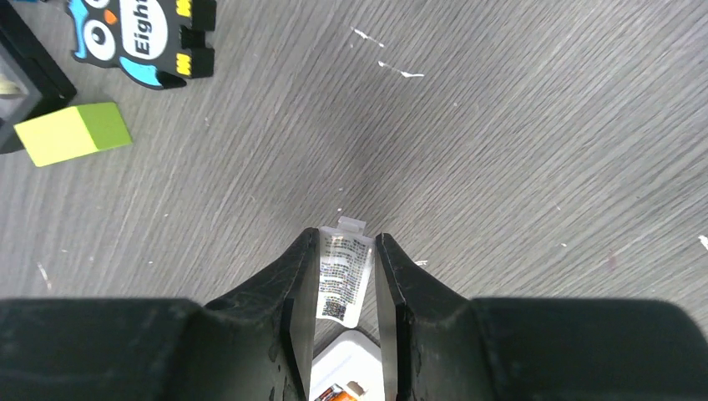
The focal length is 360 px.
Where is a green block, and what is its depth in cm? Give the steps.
Pixel: (73, 132)
Edges: (23, 145), (123, 119)
Span in the image = sqrt((123 - 23)^2 + (145 - 119)^2) = 103 px
Physical span ≈ 5.5 cm
Depth = focal length * physical span / span in the image = 360 * 5.5 / 103 = 19.2 cm
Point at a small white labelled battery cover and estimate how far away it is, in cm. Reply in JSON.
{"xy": [342, 280], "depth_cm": 15.7}
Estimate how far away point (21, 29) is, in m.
0.198
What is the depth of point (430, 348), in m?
0.049
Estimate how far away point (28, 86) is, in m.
0.193
